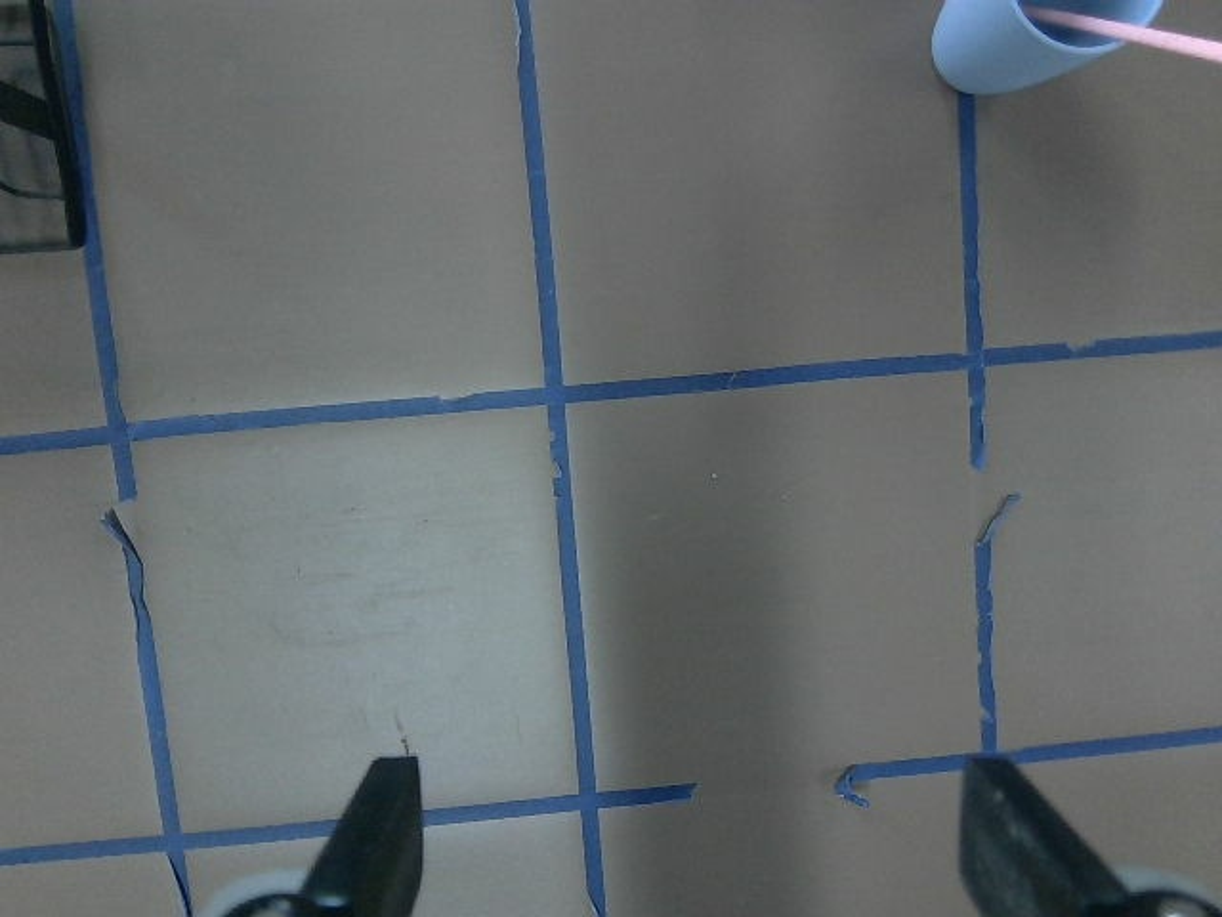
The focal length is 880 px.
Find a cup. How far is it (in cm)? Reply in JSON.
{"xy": [1012, 48], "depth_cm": 40.9}
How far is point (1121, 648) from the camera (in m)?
0.528
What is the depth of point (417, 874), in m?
0.144
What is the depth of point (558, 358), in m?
0.496
